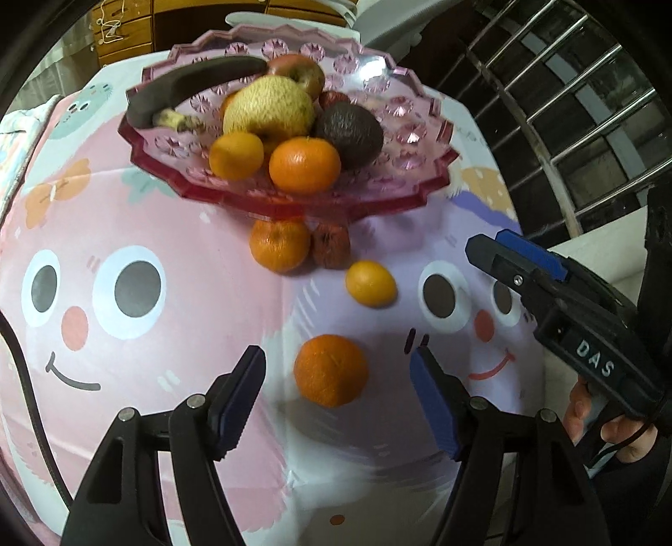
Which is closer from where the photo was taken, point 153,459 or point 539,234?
point 153,459

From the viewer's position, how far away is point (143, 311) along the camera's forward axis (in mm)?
141

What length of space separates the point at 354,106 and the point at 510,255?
0.14m

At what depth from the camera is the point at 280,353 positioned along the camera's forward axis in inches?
6.50

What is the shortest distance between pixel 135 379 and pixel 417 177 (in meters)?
0.24

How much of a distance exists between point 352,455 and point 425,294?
5.63 inches

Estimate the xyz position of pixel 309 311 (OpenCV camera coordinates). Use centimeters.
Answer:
(-1.8, 1.8, 17.8)

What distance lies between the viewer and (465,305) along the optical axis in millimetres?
225

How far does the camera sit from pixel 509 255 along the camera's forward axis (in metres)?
0.11

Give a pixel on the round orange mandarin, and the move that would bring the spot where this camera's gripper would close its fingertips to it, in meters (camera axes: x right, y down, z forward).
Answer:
(330, 370), offset (-0.002, 0.012, 0.006)

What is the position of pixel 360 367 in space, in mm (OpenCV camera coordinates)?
(15, 48, 146)

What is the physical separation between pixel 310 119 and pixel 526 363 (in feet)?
1.10

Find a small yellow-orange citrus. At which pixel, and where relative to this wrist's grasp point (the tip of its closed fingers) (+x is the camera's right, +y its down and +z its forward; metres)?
(371, 282), offset (0.024, -0.037, 0.040)

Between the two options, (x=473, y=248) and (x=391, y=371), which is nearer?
(x=473, y=248)

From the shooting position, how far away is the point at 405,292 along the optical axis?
0.675 ft

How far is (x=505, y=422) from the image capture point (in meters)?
0.06

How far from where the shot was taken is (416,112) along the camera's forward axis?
20.3cm

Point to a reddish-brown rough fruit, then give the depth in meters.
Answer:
(332, 244), 0.168 meters

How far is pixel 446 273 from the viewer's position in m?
0.23

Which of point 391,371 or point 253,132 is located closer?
point 253,132

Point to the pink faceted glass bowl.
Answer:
[423, 176]
